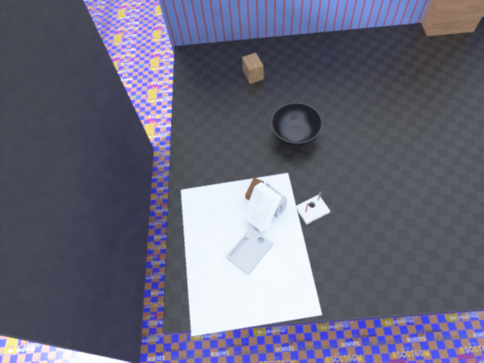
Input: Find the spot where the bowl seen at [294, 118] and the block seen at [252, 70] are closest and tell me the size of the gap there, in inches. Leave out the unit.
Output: 7.4
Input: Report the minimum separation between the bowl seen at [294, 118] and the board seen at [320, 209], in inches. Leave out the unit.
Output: 6.4
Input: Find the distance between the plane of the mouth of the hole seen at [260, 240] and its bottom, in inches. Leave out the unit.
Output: 0.3
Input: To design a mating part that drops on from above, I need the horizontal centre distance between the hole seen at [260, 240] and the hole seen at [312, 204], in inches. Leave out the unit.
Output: 7.3
